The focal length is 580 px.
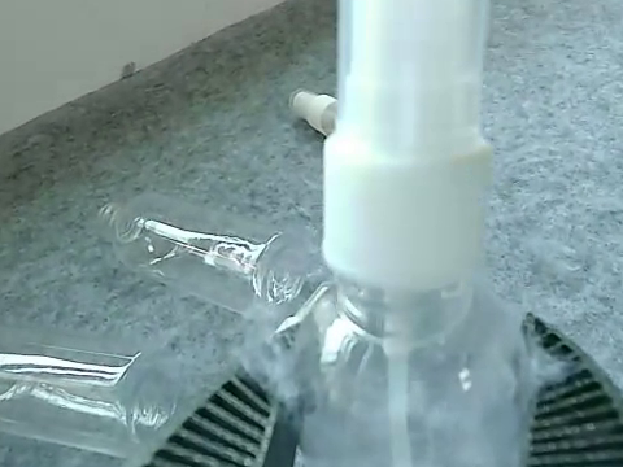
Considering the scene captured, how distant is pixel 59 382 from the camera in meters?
0.256

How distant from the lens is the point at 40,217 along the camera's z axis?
347 millimetres

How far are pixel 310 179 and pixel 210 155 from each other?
73mm

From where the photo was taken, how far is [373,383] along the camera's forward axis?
0.103 meters

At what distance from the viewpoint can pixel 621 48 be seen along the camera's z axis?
0.380 metres

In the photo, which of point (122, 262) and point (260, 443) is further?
point (122, 262)

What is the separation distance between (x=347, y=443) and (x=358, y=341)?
20mm

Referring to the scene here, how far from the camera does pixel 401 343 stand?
9.9 cm

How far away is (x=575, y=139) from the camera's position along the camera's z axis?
31.8cm

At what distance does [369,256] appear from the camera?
0.296 feet

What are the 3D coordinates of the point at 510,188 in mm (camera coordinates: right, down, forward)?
(103, -23, 298)

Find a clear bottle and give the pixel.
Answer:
(406, 417)

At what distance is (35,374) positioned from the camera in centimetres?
26.2

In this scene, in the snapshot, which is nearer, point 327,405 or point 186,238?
point 327,405

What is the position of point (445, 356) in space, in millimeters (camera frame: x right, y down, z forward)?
(23, 21, 100)

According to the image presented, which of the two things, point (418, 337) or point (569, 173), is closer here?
point (418, 337)

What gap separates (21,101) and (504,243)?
0.347 metres

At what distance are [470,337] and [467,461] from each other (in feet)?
0.071
